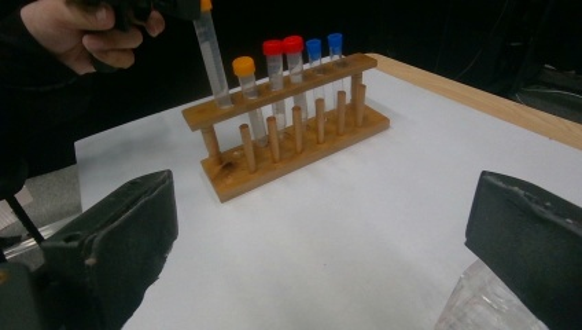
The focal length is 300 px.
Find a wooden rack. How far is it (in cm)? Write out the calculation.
Pixel: (240, 168)
Edges: (209, 153), (364, 102)
Span in the image = √((364 - 209)² + (153 - 102)²) = 163 px
Physical span ≈ 19.6 cm
Depth = focal length · physical span / span in the image = 300 · 19.6 / 163 = 36.1 cm
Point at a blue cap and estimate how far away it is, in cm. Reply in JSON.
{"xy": [313, 43], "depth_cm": 33.3}
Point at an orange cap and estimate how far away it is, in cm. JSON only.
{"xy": [243, 63], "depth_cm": 29.1}
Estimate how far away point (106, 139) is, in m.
0.449
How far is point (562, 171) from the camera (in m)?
0.312
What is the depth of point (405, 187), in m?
0.315
